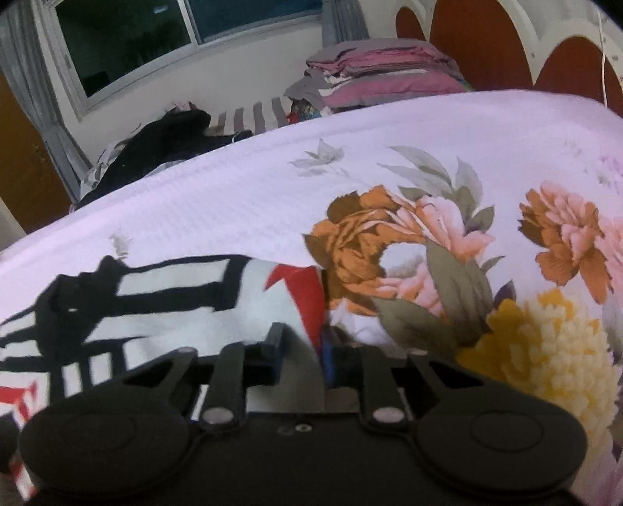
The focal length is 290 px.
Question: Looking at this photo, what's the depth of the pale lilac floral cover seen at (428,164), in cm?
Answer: 23.3cm

